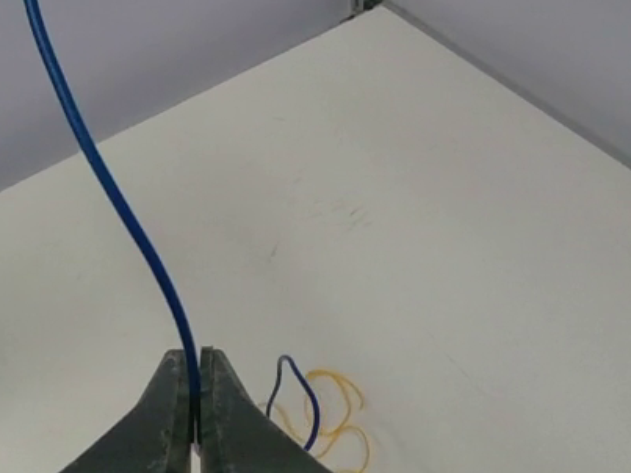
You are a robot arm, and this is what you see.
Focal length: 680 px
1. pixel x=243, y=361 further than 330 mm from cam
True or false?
True
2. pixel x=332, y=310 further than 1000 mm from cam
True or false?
False
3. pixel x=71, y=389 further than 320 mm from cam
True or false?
True
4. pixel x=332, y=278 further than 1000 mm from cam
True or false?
False
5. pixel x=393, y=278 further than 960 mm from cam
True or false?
False
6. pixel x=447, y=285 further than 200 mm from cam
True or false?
True
